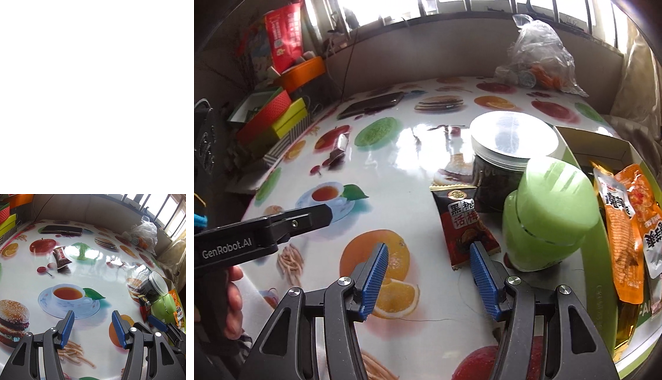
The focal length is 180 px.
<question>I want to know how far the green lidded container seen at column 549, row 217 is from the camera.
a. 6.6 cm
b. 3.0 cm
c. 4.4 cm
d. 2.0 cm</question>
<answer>a</answer>
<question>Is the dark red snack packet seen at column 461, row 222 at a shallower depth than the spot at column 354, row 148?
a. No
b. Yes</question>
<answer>b</answer>
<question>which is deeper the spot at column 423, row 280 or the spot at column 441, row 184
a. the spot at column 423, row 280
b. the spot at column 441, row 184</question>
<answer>b</answer>
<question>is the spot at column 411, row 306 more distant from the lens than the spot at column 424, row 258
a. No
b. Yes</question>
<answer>a</answer>
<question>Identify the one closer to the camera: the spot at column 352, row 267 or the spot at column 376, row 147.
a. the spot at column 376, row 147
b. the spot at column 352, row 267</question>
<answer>b</answer>
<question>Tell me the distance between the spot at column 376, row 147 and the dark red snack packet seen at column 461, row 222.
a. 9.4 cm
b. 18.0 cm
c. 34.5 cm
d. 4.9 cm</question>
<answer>b</answer>
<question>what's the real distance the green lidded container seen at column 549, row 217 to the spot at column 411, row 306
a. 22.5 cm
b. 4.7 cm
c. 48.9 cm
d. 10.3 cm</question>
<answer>d</answer>
